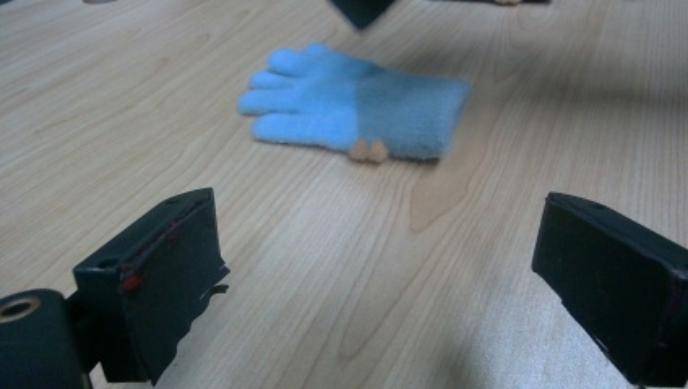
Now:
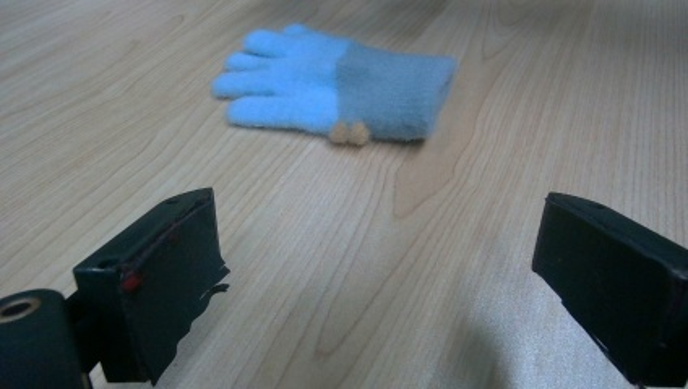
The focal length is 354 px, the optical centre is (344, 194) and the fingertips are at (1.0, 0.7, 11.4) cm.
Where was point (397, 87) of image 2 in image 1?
[414, 108]
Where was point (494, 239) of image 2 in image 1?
[505, 254]
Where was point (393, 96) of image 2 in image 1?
[410, 117]
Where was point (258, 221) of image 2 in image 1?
[284, 232]
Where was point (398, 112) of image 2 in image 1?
[415, 132]
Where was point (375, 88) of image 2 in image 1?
[393, 109]
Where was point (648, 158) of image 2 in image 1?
[652, 180]
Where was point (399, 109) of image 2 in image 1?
[417, 129]
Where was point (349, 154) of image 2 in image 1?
[368, 171]
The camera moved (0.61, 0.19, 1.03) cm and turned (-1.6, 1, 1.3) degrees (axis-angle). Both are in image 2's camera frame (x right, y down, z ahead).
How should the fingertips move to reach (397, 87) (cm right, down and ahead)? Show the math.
Match in image 1: (414, 108)
Lens distortion: small
Corrected for the turn = (414, 108) rotated by (1.6, -1, -1.3) degrees = (406, 96)
Disparity in x = 406 − 397 = 9 px, too small to triangulate
Depth by eye ≈ 16.4 cm
Right of the camera = (x − centre x) × depth ÷ focal length = (397 − 344) × 16.4 ÷ 354 = 2.5 cm
Down from the camera = (y − centre y) × depth ÷ focal length = (87 − 194) × 16.4 ÷ 354 = -5.0 cm
Offset = (right, down, depth) − fingertips = (2.5, -5.0, 16.4) − (1.0, 0.7, 11.4) = (1.5, -5.7, 5.0) cm
Between the fingers? no
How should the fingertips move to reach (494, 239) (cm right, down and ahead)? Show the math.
Match in image 1: (505, 254)
Lens distortion: small
Corrected for the turn = (505, 254) rotated by (1.6, -1, -1.3) degrees = (498, 240)
Disparity in x = 498 − 494 = 4 px, too small to triangulate
Depth by eye ≈ 13.2 cm
Right of the camera = (x − centre x) × depth ÷ focal length = (494 − 344) × 13.2 ÷ 354 = 5.6 cm
Down from the camera = (y − centre y) × depth ÷ focal length = (239 − 194) × 13.2 ÷ 354 = 1.7 cm
Offset = (right, down, depth) − fingertips = (5.6, 1.7, 13.2) − (1.0, 0.7, 11.4) = (4.6, 1.0, 1.8) cm
Between the fingers? maybe
